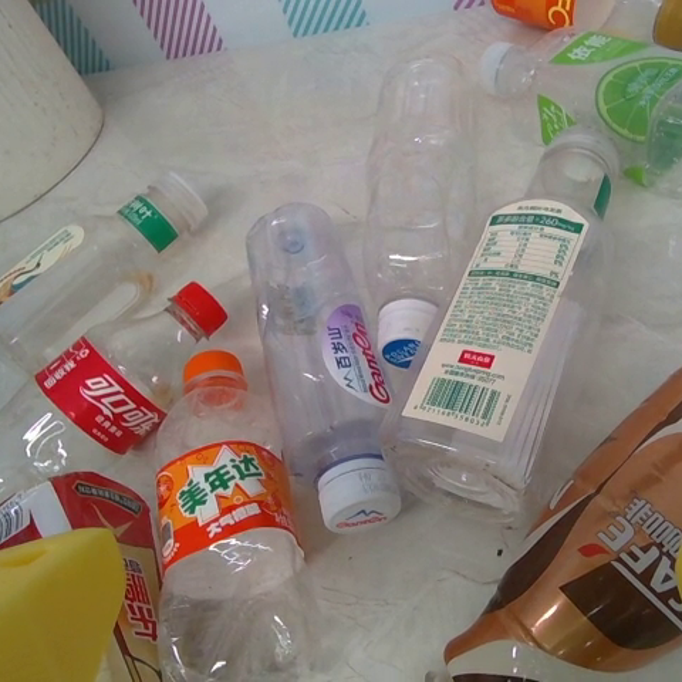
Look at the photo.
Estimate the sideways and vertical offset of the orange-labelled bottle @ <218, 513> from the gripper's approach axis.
The sideways and vertical offset from the gripper's axis to the orange-labelled bottle @ <218, 513> is 0.066 m to the left and 0.077 m down.
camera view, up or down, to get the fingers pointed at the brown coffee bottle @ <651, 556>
Go down.
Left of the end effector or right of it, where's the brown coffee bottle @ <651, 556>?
The brown coffee bottle @ <651, 556>? right.
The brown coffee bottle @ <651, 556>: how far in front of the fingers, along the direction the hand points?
Looks like 0.049 m.
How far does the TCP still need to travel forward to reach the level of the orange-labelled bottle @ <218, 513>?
0.090 m.
